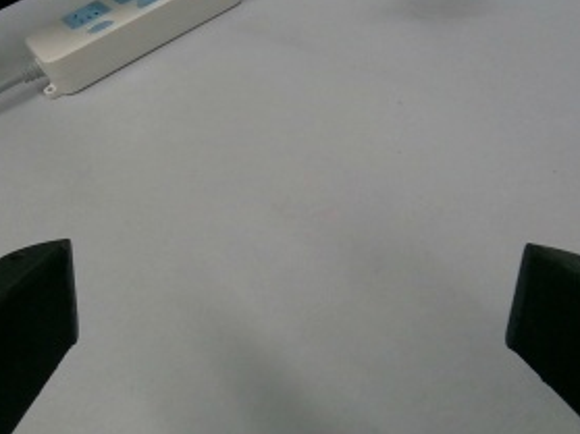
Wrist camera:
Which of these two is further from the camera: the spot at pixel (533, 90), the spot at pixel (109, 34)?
The spot at pixel (109, 34) is farther.

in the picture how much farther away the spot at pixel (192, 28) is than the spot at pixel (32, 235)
Roughly 0.110 metres farther from the camera.

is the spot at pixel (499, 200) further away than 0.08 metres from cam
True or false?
true

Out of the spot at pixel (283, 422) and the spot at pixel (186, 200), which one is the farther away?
The spot at pixel (186, 200), it's more distant.

